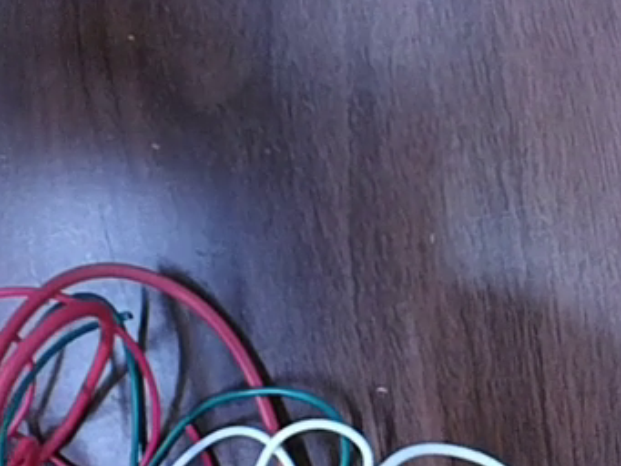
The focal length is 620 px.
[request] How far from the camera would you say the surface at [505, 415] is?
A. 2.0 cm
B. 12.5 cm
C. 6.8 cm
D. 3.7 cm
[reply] B
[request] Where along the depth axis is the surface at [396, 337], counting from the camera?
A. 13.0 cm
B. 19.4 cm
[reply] A
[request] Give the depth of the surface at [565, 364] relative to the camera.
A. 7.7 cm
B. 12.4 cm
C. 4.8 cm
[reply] B
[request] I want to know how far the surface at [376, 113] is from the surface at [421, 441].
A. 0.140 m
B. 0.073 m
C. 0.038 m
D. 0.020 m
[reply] B
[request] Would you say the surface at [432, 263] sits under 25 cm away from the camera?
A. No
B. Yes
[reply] B
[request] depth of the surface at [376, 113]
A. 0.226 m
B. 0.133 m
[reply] B
